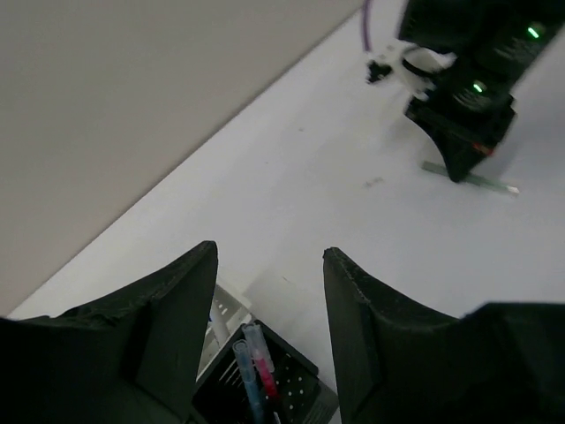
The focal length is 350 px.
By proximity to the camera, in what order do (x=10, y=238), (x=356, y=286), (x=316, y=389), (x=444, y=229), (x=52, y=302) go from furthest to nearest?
(x=52, y=302)
(x=10, y=238)
(x=444, y=229)
(x=316, y=389)
(x=356, y=286)

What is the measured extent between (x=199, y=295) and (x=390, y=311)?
0.229 ft

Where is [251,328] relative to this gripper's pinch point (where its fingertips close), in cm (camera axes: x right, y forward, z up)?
(-2.0, 13.4, -7.6)

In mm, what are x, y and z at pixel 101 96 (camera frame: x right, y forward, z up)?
(-249, 473, 163)

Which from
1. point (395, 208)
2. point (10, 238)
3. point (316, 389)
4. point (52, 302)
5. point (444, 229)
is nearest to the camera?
point (316, 389)

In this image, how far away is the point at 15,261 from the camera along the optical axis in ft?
1.64

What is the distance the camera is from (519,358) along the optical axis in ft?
0.10

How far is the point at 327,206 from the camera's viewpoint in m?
0.47

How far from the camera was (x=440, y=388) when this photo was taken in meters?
0.05

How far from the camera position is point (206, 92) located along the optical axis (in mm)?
581

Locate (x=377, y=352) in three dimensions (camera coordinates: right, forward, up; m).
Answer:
(0.018, 0.065, -0.026)

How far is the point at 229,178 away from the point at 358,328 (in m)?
0.49

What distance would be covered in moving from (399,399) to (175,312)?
0.204 feet

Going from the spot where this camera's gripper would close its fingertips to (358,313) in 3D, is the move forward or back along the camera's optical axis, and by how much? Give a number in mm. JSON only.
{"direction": "back", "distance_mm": 69}

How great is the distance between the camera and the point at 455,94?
0.33 meters

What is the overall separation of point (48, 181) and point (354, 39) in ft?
1.93

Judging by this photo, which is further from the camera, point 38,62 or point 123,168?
point 123,168

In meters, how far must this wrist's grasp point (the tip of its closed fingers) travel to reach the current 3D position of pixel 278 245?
0.31

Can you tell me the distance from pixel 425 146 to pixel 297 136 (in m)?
0.20

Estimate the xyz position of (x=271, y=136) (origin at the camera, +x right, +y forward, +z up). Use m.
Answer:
(-0.019, 0.584, 0.132)

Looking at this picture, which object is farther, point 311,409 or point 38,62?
point 38,62

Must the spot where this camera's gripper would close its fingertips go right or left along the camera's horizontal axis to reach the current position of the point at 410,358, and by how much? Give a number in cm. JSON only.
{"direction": "right", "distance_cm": 2.5}

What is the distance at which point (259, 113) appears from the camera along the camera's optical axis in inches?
24.78

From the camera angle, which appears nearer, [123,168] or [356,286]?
[356,286]

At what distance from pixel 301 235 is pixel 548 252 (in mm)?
268

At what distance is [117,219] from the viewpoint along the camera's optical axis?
580mm

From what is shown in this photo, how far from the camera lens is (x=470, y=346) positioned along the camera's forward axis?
0.04 metres
